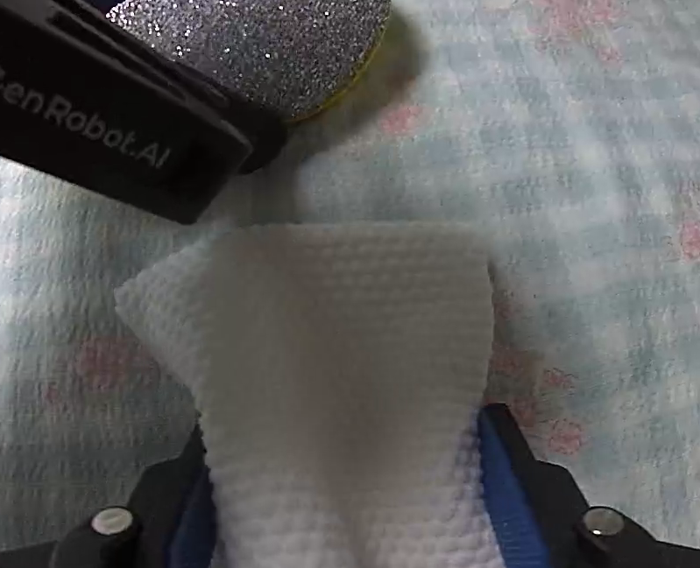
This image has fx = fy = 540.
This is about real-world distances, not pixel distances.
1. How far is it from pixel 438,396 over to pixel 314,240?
4.5 cm.
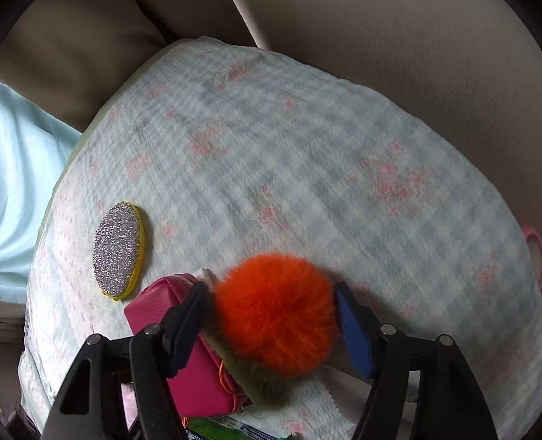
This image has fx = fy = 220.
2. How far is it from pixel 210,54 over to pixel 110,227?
27.1 cm.
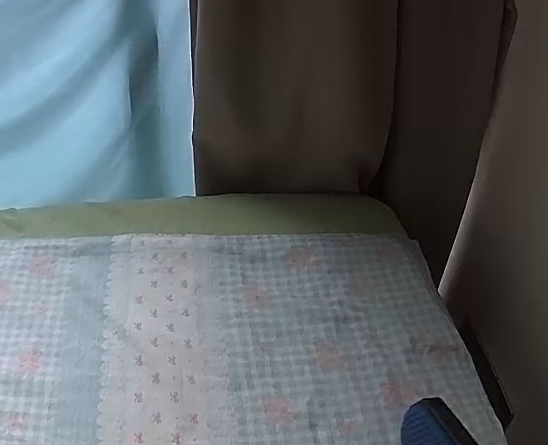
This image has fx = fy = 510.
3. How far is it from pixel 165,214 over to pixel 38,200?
44.5 cm.
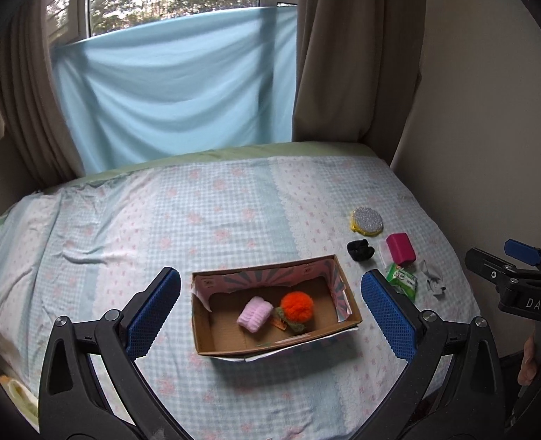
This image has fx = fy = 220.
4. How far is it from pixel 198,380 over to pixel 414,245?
71.1 cm.
